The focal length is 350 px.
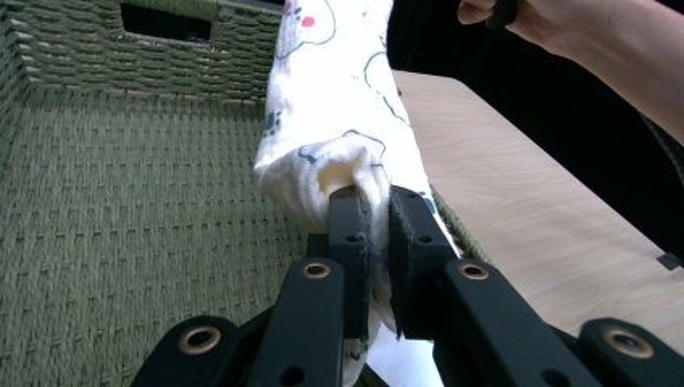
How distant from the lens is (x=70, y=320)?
20.8 centimetres

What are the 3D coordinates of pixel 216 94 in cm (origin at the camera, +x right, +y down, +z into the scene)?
(-14.8, -11.7, 41.2)

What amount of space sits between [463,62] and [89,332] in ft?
5.331

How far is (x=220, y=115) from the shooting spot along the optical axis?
0.402 m

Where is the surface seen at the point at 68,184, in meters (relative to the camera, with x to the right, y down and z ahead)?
(-0.216, -0.007, 0.274)

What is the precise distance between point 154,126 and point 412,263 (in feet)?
1.164

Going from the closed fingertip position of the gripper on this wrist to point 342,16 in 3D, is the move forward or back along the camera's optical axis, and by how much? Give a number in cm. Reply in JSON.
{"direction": "forward", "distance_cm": 5.4}

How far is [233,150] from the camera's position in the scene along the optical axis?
0.365 metres

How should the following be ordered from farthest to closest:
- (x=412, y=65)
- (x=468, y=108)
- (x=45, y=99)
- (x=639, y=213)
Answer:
(x=412, y=65)
(x=639, y=213)
(x=468, y=108)
(x=45, y=99)

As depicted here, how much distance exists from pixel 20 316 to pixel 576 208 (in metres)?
0.624

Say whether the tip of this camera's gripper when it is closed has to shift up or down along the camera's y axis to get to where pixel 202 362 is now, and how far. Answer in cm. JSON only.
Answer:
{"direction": "down", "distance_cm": 1.8}

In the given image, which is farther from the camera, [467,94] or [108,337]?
[467,94]

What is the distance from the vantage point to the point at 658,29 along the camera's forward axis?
24.4 cm

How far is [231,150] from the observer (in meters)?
0.364

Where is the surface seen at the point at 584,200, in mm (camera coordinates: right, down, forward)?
(381, 11, 546)

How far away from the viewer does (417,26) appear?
1.739 meters

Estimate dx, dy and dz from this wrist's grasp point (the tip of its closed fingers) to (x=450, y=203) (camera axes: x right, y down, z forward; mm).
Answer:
(123, 5, 312)

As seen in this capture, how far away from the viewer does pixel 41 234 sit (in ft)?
0.784

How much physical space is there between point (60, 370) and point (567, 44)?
0.410 meters

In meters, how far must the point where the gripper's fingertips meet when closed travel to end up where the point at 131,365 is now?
0.183

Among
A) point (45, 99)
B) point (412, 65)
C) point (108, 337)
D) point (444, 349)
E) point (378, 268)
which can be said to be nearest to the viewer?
point (444, 349)

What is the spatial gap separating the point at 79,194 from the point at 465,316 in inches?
12.19

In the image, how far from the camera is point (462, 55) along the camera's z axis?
153.1 centimetres

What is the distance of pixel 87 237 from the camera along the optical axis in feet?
0.814

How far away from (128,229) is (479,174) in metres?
0.436

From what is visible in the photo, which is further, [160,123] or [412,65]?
[412,65]

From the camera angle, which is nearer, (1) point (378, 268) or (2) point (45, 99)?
(1) point (378, 268)
